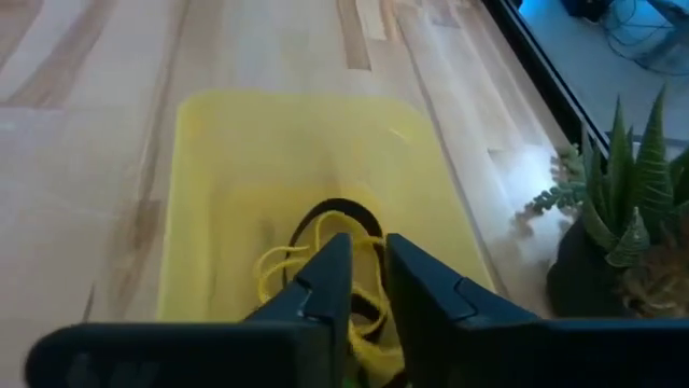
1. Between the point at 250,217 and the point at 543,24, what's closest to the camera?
point at 250,217
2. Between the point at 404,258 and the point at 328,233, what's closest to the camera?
point at 404,258
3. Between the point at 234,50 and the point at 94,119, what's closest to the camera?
point at 94,119
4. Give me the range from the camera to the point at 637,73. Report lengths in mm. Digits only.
2394
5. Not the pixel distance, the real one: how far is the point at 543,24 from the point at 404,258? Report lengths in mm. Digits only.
3079
